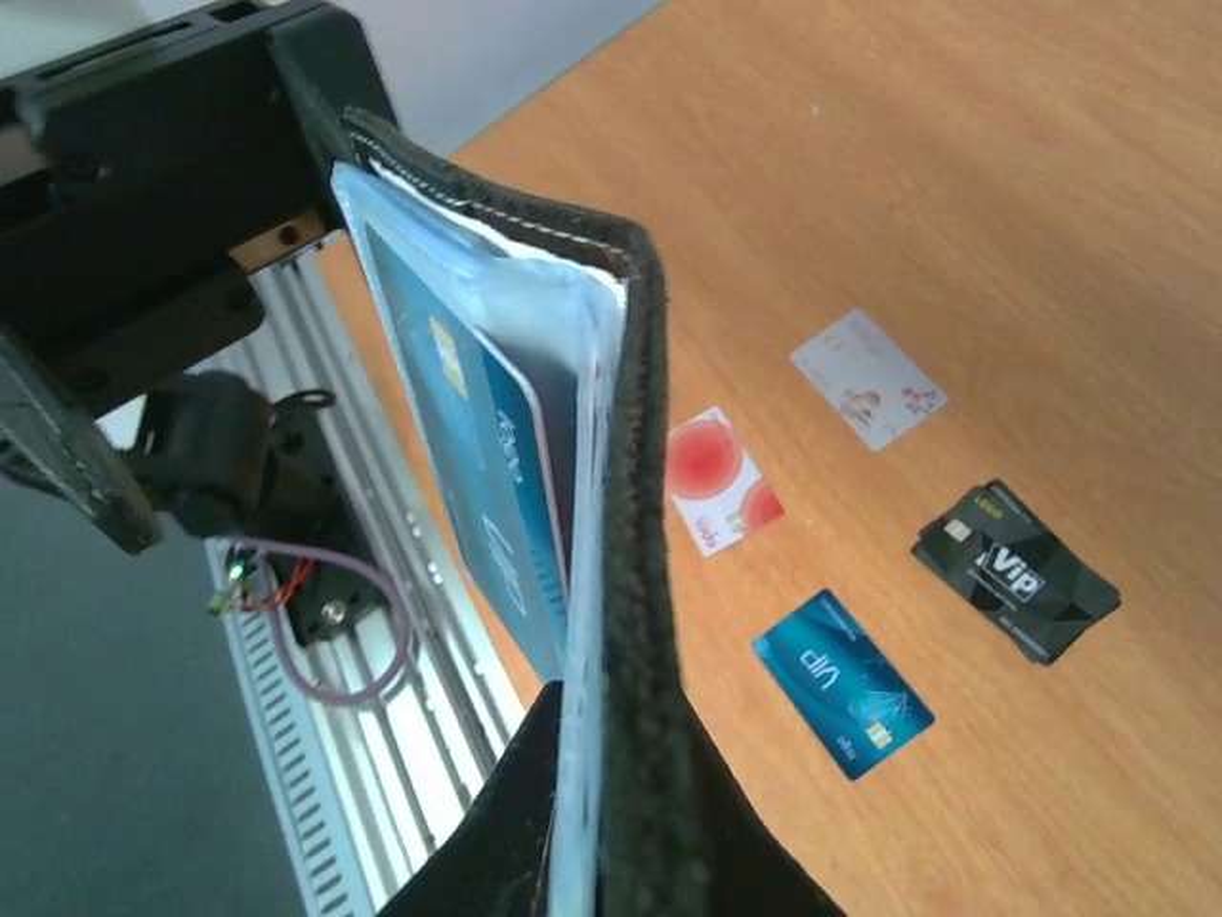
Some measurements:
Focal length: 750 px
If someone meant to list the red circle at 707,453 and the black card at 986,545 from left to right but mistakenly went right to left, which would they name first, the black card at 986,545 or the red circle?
the black card
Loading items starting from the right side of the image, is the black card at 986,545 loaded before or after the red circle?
before
